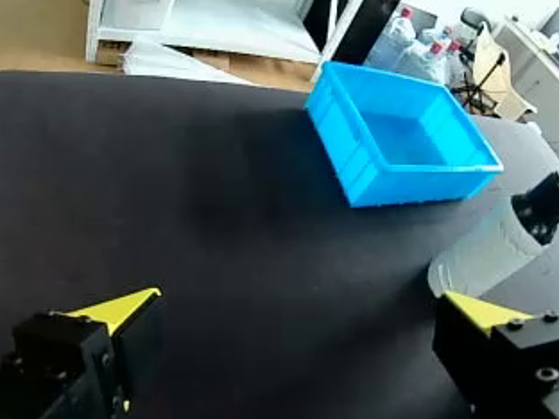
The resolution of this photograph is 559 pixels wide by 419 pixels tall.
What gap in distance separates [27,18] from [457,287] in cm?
210.9

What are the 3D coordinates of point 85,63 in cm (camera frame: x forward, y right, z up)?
(142.6, -87.6, 61.6)

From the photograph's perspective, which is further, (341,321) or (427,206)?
(427,206)

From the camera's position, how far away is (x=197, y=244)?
31.1 cm

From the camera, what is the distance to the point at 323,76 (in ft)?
1.373

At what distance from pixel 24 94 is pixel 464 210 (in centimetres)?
56.2

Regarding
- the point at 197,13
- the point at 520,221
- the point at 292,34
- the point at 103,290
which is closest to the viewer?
the point at 103,290

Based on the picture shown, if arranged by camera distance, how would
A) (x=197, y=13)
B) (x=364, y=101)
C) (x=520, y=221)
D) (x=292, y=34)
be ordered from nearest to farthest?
(x=520, y=221) → (x=364, y=101) → (x=197, y=13) → (x=292, y=34)

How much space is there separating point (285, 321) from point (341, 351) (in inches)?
2.13

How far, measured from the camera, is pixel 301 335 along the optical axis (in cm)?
29.7

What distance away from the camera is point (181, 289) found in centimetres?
28.3

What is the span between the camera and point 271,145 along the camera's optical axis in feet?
1.346

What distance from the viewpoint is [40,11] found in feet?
4.903

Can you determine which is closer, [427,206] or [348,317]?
[348,317]

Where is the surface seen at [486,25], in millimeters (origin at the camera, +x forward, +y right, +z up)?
(1776, 1217, 1044)

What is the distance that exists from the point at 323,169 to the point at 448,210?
185 mm

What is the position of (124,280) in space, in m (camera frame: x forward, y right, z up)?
(0.268, -0.117, -0.056)

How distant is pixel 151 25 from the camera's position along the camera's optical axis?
1.370 meters

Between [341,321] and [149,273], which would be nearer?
[149,273]

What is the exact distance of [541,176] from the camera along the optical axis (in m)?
0.665

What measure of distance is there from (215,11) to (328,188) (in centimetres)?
161.4

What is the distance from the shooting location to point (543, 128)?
7.272 feet

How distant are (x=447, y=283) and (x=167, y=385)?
0.278 metres
